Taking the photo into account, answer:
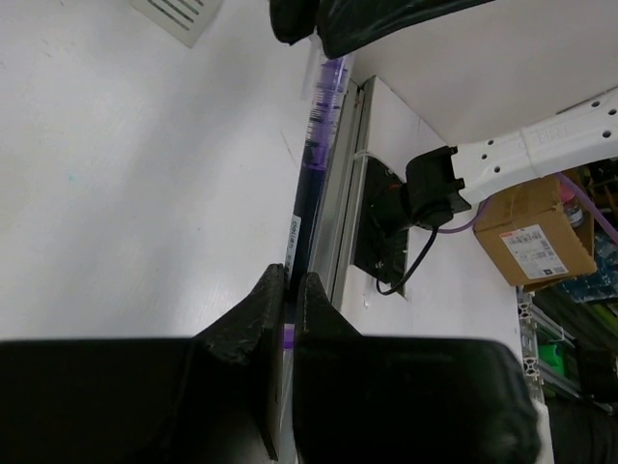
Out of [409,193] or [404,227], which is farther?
[404,227]

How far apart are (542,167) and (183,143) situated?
38.4 cm

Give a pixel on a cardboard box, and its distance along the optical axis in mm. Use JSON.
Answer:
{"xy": [526, 237], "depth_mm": 725}

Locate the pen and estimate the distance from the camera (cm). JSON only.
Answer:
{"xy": [309, 185], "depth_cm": 13.4}

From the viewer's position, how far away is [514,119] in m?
0.718

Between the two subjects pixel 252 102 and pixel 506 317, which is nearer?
pixel 252 102

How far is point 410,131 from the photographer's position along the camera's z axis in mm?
725

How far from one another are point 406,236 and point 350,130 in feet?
0.652

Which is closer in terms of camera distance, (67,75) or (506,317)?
(67,75)

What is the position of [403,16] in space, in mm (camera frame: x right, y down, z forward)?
(29, -68, 117)

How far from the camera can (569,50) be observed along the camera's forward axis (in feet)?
1.939

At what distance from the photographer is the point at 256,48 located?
0.524 m

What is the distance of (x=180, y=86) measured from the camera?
16.62 inches

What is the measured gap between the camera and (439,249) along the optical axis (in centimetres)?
68.0

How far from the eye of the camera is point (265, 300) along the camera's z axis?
108 mm

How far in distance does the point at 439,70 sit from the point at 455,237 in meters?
0.308

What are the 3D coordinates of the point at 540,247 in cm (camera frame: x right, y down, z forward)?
(44.6, 2.4, 72.6)

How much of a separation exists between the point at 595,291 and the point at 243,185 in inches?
171.35

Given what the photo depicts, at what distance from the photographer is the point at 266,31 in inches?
21.67
